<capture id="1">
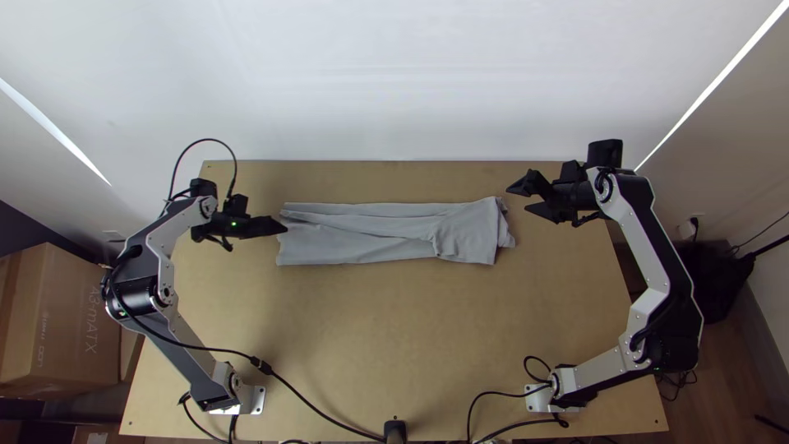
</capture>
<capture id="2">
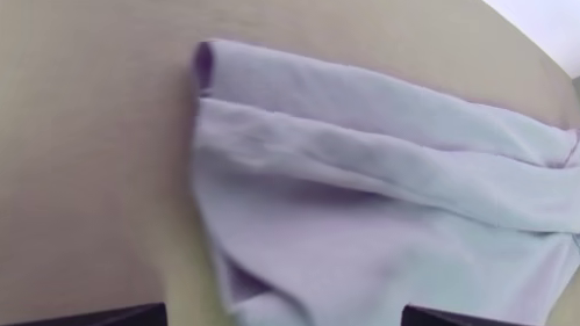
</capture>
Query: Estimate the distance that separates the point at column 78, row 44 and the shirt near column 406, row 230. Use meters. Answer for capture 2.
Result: roughly 0.149 meters
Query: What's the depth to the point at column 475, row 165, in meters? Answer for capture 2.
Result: roughly 0.215 meters
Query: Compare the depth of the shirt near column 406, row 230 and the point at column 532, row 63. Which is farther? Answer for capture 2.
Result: the point at column 532, row 63
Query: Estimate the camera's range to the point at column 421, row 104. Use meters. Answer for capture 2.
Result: roughly 0.215 meters
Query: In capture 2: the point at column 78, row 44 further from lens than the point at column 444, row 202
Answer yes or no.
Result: no
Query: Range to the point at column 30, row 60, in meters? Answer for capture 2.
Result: roughly 0.109 meters
